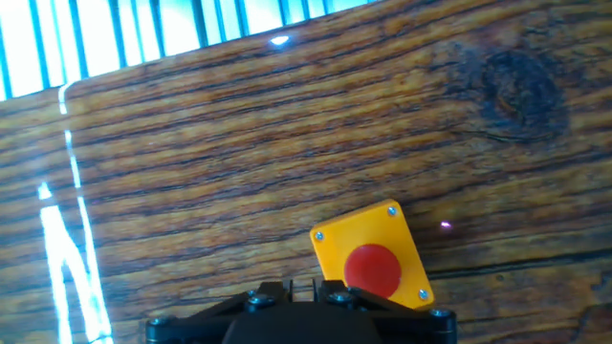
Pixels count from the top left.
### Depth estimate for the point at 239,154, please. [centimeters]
39.4 cm

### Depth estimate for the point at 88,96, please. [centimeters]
40.9 cm

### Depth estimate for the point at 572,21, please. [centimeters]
36.6 cm

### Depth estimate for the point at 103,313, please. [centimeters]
40.7 cm

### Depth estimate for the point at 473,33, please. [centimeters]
37.4 cm

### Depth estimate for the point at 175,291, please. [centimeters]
40.0 cm

